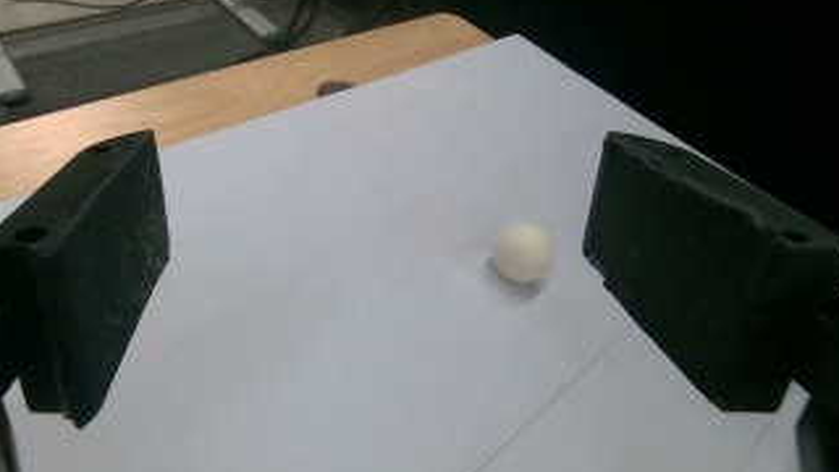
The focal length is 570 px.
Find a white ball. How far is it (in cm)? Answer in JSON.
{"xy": [523, 245], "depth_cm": 37.0}
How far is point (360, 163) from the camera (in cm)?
45.3
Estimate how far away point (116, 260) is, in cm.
8.5
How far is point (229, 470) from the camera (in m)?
0.273
